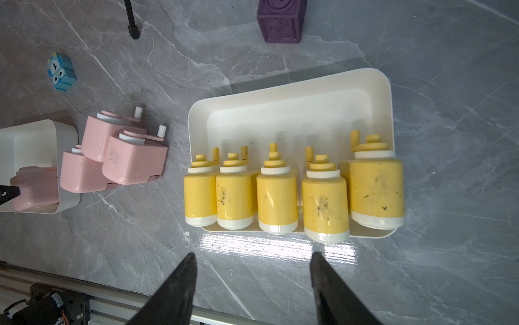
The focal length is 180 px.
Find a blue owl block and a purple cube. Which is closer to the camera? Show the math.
Blue owl block: pixel (60, 71), depth ≈ 40.5 cm
Purple cube: pixel (280, 16), depth ≈ 23.0 cm
Compare the depths: 23.0 < 40.5
Closer to the camera: purple cube
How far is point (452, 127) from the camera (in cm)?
22.2
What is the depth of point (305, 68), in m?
0.272
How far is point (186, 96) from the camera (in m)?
0.333
